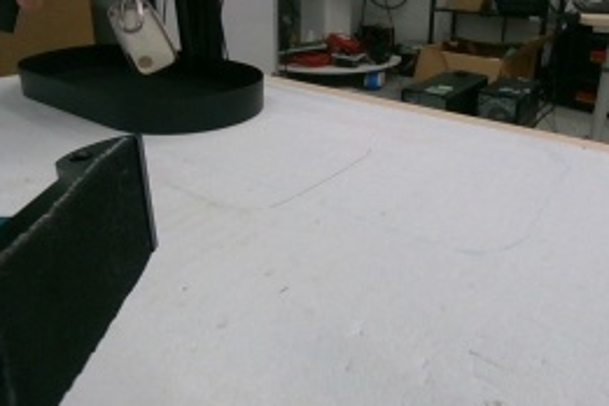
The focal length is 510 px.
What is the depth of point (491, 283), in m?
0.234
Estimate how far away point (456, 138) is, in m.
0.418
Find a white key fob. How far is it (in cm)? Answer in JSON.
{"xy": [141, 38], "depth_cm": 42.3}
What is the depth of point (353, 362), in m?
0.188
